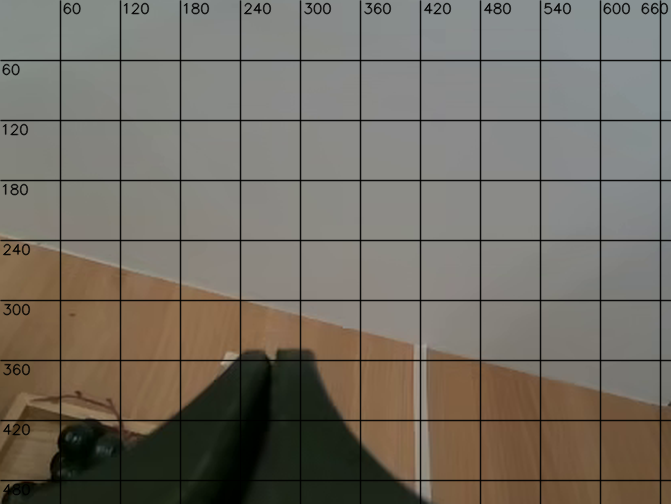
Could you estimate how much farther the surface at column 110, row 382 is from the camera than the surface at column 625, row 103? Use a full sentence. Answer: With the surface at column 625, row 103 set to zero depth, the surface at column 110, row 382 sits at 68 millimetres.
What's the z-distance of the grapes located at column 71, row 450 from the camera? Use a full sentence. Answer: From the viewpoint of this photo, the grapes located at column 71, row 450 is 383 millimetres away.
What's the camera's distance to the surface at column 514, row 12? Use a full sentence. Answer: From the lens, the surface at column 514, row 12 is about 369 millimetres away.
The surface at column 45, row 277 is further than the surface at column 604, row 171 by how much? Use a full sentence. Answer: The surface at column 45, row 277 is farther from the camera than the surface at column 604, row 171 by 80 millimetres.
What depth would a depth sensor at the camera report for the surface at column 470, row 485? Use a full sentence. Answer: The surface at column 470, row 485 lies at roughly 490 millimetres from the camera.
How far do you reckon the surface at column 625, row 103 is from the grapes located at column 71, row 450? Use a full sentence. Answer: The estimated distance from the grapes located at column 71, row 450 to the surface at column 625, row 103 is 412 millimetres.
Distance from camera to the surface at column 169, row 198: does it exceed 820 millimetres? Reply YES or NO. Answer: NO.
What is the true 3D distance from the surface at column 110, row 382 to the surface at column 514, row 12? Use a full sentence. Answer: The segment joining the surface at column 110, row 382 and the surface at column 514, row 12 has a length of 381 millimetres.
